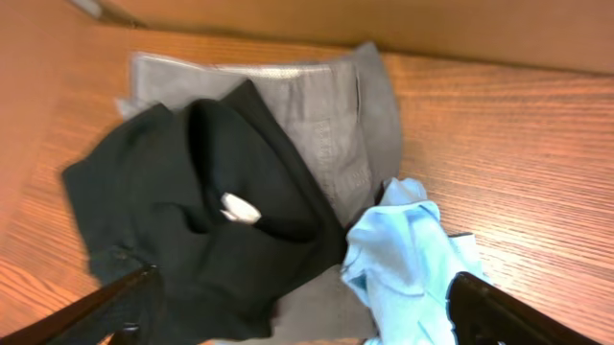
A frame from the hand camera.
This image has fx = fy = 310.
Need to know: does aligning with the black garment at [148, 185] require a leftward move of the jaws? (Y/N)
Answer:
Y
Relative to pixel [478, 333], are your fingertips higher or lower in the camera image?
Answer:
higher
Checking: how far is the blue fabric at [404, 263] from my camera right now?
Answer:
about 22 centimeters
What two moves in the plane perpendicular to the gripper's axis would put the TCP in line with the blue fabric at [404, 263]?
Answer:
7 centimeters right, then 8 centimeters down
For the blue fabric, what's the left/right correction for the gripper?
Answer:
7 centimeters right
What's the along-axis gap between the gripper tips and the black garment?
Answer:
about 14 centimeters
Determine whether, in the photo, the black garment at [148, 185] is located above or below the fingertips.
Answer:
above
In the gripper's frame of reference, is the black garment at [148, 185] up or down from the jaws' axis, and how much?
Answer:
4 centimeters down
